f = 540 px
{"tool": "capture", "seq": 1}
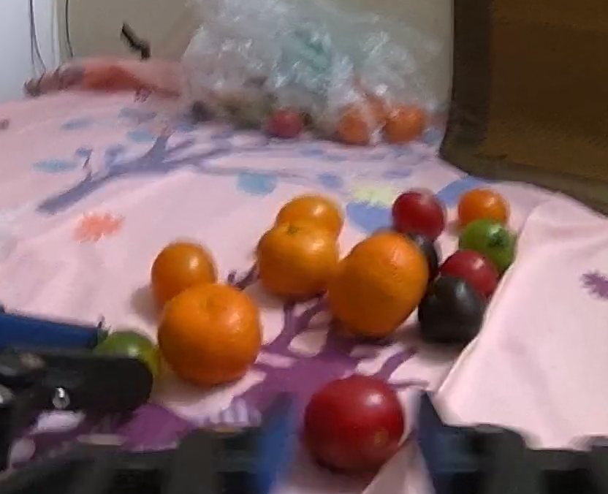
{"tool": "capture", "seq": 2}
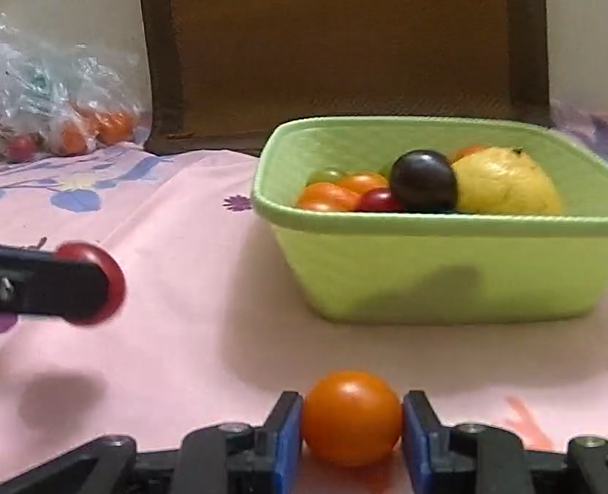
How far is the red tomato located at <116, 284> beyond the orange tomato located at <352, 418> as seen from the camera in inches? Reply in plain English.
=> 1.7 inches farther.
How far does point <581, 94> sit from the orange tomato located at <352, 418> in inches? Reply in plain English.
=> 17.6 inches
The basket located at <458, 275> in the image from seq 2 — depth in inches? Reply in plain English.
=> 7.7 inches, roughly.
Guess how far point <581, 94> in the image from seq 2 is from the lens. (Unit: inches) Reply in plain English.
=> Its depth is about 17.7 inches.
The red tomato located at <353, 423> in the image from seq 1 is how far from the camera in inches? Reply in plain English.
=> That's 5.9 inches.
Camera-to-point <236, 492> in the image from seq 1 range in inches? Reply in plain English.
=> Looks like 3.5 inches.
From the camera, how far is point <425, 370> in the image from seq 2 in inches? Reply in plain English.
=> Roughly 7.4 inches from the viewpoint.
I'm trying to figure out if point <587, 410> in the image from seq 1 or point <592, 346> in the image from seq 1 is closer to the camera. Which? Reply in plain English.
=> Pretty sure it's point <587, 410> in the image from seq 1.
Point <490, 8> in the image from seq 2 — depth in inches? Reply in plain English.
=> Estimated at 16.7 inches.
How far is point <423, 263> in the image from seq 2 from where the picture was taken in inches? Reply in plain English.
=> 7.5 inches, roughly.
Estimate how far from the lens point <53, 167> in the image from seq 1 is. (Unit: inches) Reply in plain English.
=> About 15.7 inches from the camera.
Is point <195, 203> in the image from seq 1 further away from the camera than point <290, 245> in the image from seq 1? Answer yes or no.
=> Yes
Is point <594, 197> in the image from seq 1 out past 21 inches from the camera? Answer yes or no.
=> No
